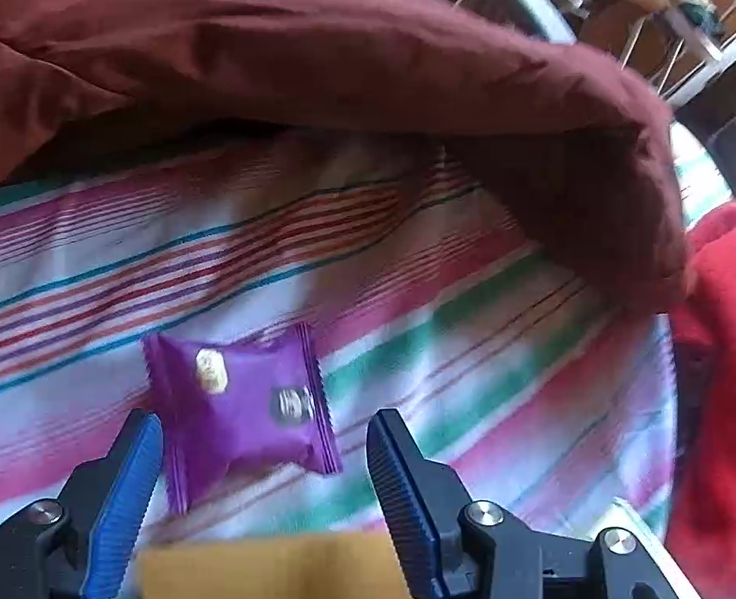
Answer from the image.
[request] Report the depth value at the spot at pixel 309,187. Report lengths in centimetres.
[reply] 20.7 centimetres
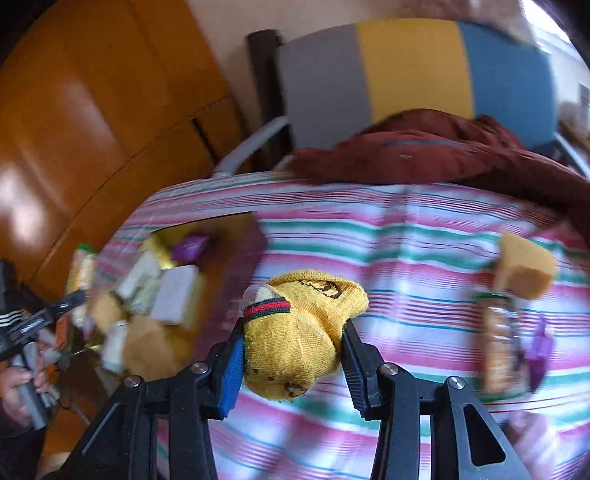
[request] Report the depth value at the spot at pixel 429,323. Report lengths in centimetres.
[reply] 18.2 centimetres
